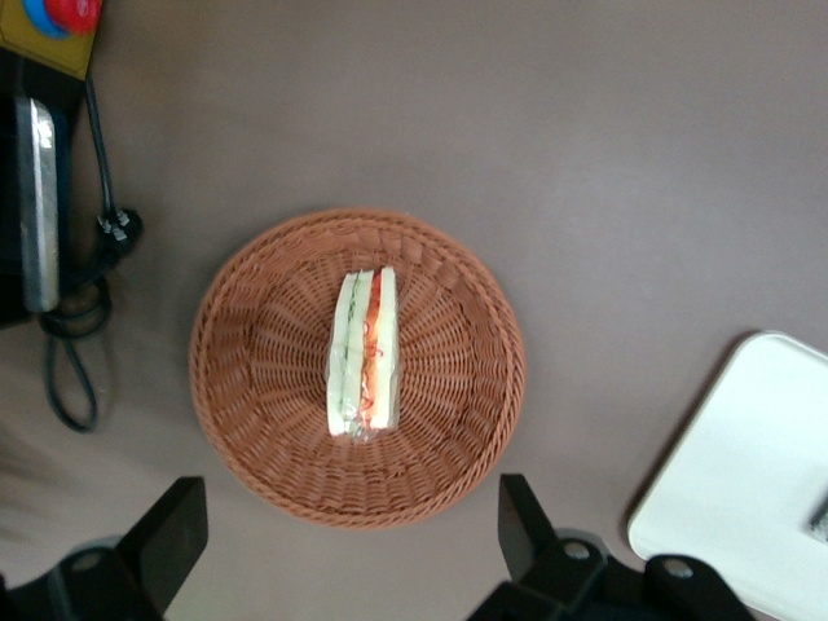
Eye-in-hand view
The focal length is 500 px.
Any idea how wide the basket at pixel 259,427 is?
Close to 29.3 centimetres.
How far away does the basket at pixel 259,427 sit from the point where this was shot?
I'd say 48.7 centimetres.
